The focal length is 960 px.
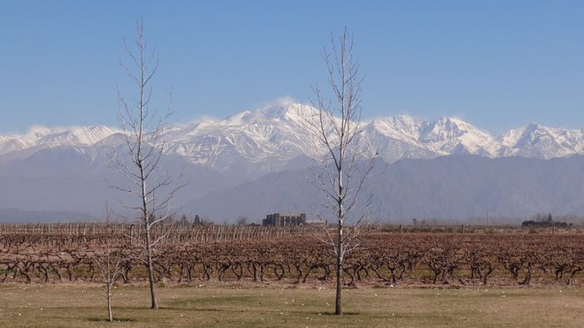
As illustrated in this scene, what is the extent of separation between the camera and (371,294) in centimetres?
4019

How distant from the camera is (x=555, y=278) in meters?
50.3

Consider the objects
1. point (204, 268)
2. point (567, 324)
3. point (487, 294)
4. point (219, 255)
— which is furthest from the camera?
point (219, 255)

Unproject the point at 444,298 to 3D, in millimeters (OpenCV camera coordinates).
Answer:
(6091, 5368, 38344)

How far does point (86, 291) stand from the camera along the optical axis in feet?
140

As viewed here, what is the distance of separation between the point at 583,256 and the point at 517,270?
67.5ft

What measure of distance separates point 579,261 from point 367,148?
28.0m

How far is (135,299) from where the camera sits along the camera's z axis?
127ft

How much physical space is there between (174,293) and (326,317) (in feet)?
35.9

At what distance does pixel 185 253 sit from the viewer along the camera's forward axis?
244 feet

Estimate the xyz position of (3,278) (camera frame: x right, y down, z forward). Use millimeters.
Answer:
(-14960, 5929, 49906)

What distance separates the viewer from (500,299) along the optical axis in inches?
1480

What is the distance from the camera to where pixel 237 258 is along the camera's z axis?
61.4 meters

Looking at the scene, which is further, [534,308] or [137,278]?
[137,278]

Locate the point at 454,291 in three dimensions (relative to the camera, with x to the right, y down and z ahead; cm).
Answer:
(711, 558, 4209)

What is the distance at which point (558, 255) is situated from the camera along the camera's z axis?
72.1 metres

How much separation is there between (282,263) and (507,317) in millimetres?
28240

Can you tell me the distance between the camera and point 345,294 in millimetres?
40250

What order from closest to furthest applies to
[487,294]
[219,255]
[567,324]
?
[567,324], [487,294], [219,255]

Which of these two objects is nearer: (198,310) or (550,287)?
(198,310)

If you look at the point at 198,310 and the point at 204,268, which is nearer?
the point at 198,310

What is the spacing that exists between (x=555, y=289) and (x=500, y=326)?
14.7 m

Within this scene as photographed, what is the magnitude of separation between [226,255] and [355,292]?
1095 inches
